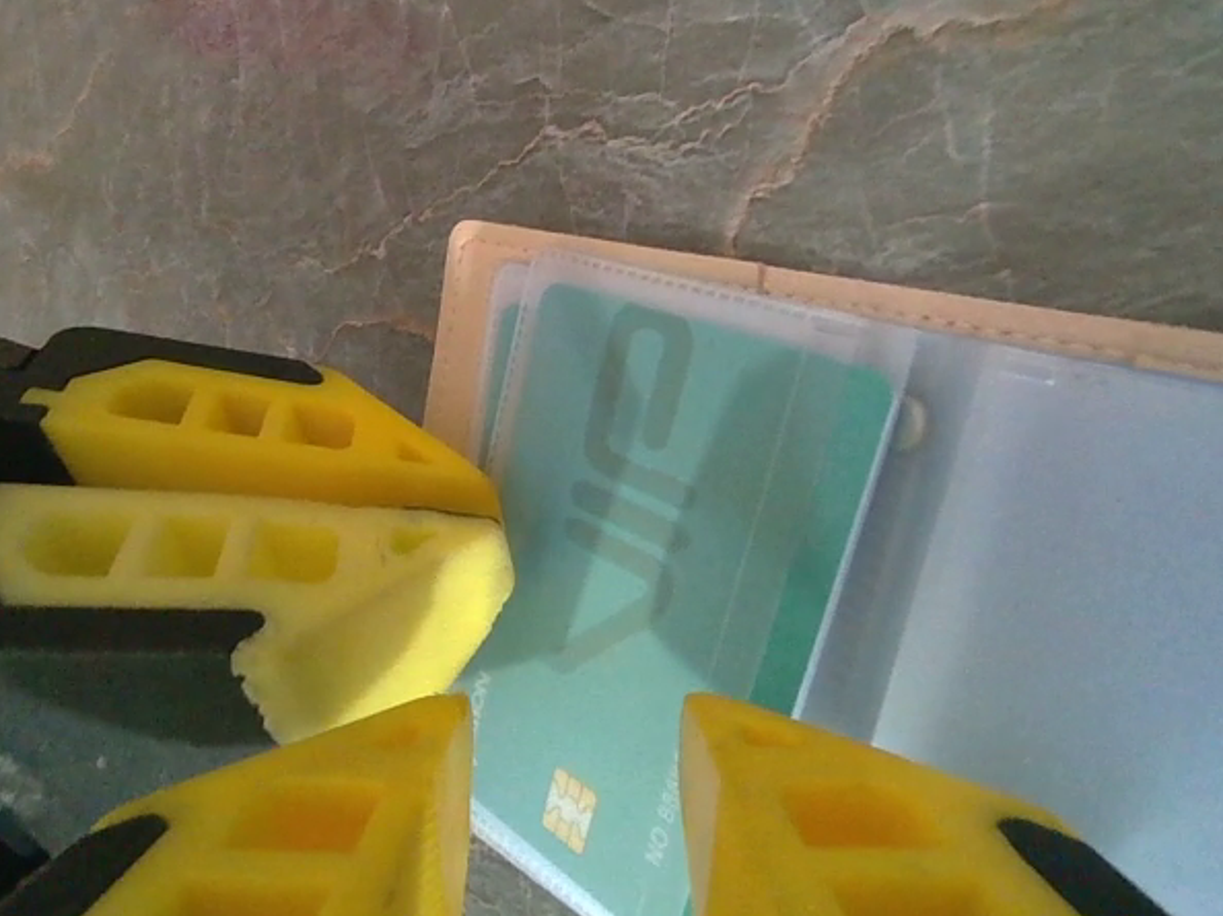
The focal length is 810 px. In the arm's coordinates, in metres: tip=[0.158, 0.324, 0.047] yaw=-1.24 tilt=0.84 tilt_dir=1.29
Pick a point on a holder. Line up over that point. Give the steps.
Holder: pixel (1063, 560)
Spot straight below the gripper: (692, 684)
Error right in the image ~ 0.042 m
Error up in the image ~ 0.021 m
Image right, in the arm's axes = (cos(yaw), sin(yaw)) = (cos(-1.24), sin(-1.24)) = (0.325, -0.946)
Image up, in the arm's axes = (-sin(yaw), cos(yaw)) = (0.946, 0.325)
Move = error right * image right + error up * image up = 0.042 * (0.325, -0.946) + 0.021 * (0.946, 0.325) = (0.034, -0.033) m
Goal = tip + move = (0.158, 0.324) + (0.034, -0.033) = (0.192, 0.291) m
Length of the move = sqrt(0.034**2 + (-0.033)**2) = 0.047 m
Lined up to begin with (within 0.02 m)? 0.047 >= 0.02, so no
